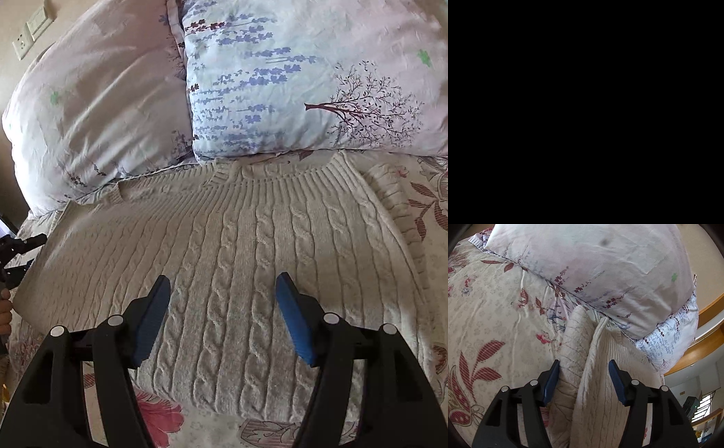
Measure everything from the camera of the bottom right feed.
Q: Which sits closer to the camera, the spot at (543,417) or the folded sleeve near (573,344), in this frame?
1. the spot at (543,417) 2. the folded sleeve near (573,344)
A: 1
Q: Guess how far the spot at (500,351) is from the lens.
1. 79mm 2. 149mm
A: 1
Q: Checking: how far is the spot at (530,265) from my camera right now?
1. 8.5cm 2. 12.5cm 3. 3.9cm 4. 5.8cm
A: 2
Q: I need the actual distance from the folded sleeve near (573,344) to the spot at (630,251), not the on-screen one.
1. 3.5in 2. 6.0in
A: 2
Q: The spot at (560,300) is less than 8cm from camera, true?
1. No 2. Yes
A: 1
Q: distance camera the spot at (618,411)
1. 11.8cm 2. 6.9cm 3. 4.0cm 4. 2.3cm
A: 1
